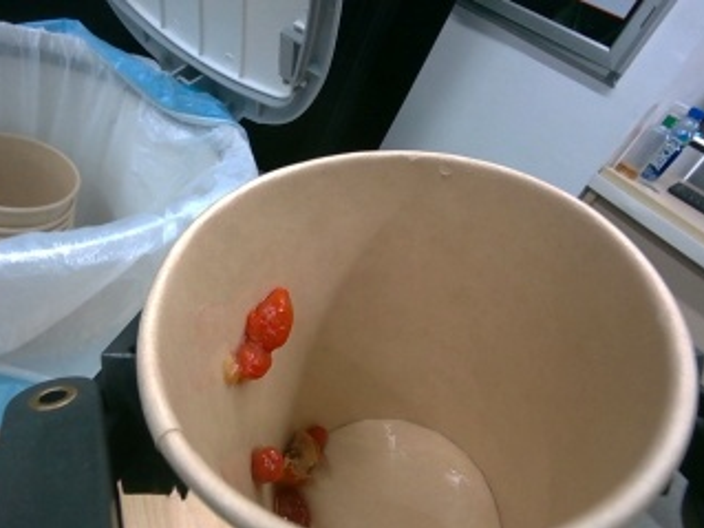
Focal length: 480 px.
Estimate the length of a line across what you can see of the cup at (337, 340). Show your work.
True size ~ 7.9 cm
Opposite edges: (140, 340), (689, 340)
Size in pixels = 689 - 140 = 549 px
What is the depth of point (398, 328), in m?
0.14
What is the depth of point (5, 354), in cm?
17.3
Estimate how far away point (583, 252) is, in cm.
8.9
